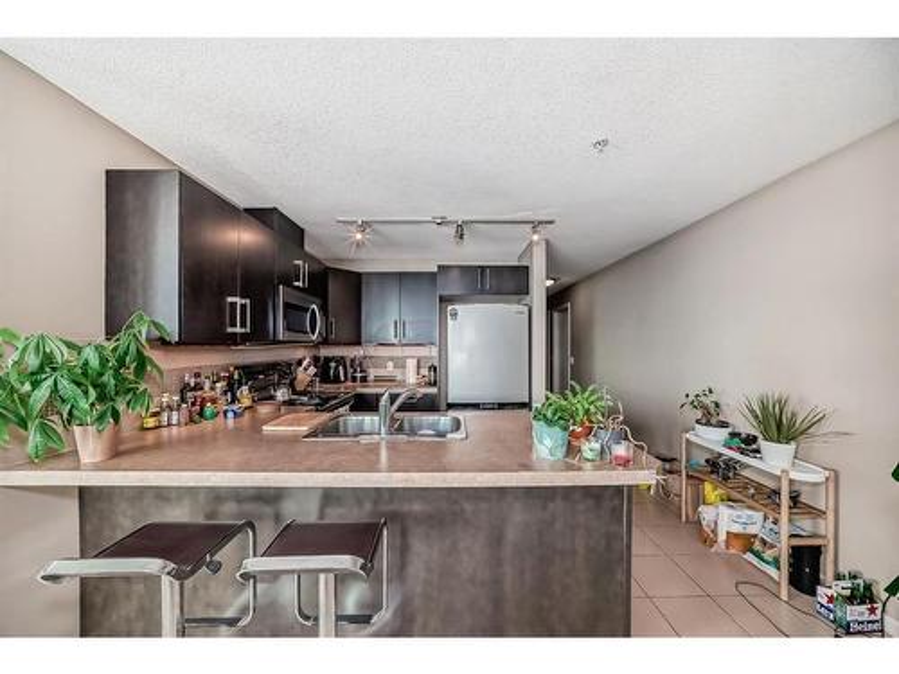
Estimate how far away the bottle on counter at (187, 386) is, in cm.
241.2
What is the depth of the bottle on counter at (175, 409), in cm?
220.1
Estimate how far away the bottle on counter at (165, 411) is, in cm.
217.8
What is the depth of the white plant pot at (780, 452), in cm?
229.1
